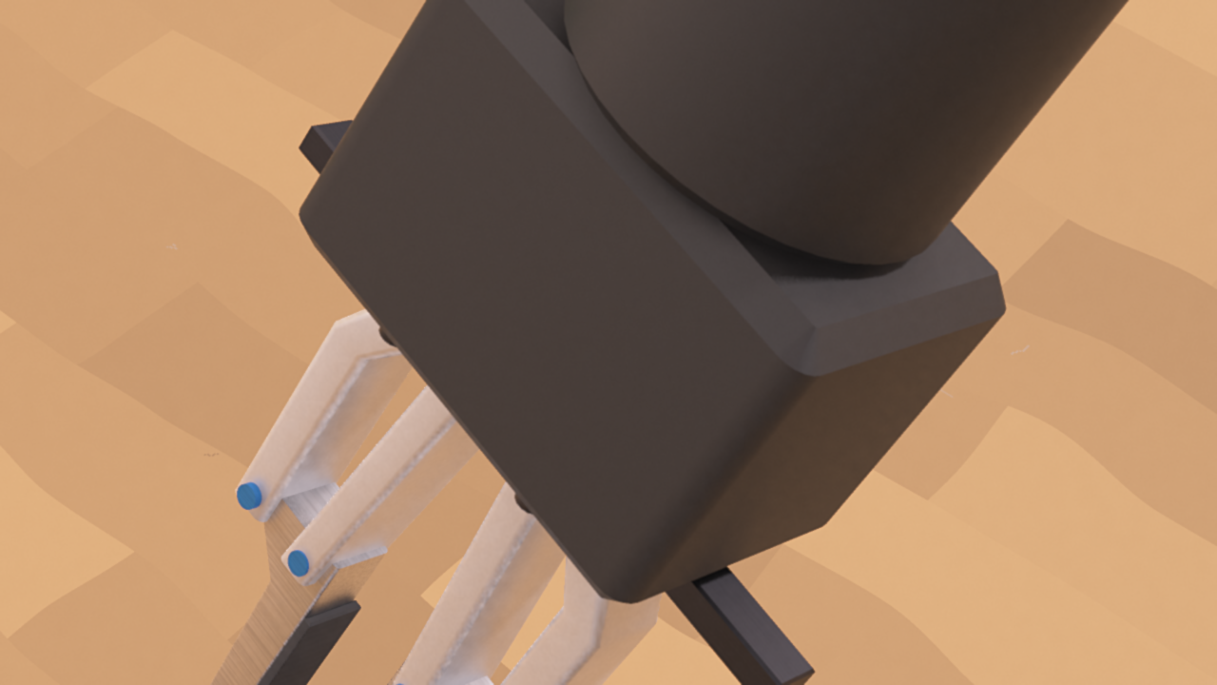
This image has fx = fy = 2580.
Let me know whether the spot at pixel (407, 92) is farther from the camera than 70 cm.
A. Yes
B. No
B. No
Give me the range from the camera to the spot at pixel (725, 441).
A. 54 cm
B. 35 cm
B. 35 cm
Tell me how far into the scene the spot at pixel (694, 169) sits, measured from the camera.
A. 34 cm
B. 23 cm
A. 34 cm
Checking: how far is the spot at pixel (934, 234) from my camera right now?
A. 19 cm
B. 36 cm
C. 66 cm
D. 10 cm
B. 36 cm
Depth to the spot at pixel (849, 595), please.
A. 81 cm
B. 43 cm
A. 81 cm
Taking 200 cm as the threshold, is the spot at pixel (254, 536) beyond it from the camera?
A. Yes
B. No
B. No
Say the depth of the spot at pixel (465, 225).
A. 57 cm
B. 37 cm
B. 37 cm
